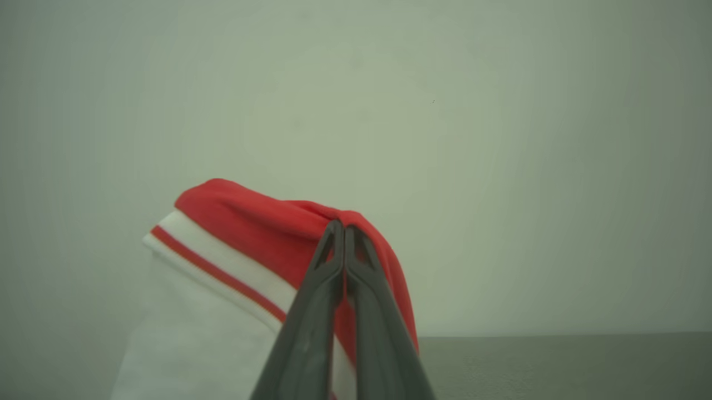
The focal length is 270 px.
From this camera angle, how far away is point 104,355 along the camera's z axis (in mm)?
643

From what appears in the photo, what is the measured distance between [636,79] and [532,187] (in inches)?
13.34

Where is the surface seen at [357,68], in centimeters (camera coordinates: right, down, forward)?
(0.2, -32.2, 57.2)

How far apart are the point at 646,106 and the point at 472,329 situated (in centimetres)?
65.0

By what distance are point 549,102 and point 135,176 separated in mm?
925

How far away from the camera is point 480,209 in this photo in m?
0.613

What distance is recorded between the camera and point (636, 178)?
0.606 metres

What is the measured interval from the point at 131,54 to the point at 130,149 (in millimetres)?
200

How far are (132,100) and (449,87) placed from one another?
0.681 meters

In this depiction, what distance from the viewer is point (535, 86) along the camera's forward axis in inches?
22.77

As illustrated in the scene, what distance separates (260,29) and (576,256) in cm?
87.3

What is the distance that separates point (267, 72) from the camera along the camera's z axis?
56.9 cm

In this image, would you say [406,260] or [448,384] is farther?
[406,260]

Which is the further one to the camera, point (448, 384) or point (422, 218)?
point (422, 218)

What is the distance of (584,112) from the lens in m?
0.586

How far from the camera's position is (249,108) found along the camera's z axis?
1.894ft

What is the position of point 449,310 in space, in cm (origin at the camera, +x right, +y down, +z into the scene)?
(22.1, 21.6, 64.6)

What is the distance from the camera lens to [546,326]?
2.145 feet

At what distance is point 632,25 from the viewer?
1.855 feet

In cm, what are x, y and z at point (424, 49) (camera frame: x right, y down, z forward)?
(14.4, -36.2, 57.0)
